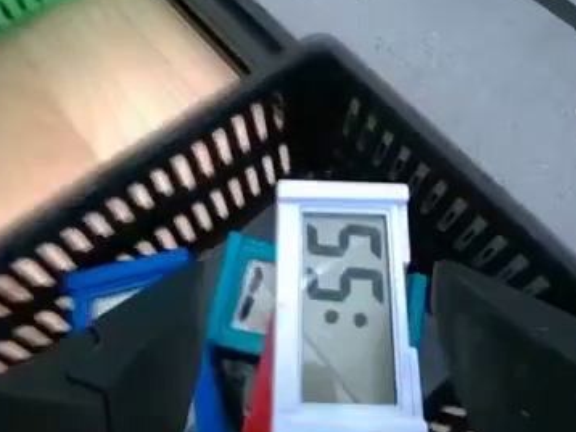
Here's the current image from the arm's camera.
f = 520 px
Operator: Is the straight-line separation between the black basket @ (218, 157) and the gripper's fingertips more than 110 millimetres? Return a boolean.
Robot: false
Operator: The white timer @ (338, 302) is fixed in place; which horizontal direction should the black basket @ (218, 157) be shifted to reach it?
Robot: right
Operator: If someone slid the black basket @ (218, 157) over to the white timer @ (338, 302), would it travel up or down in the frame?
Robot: down
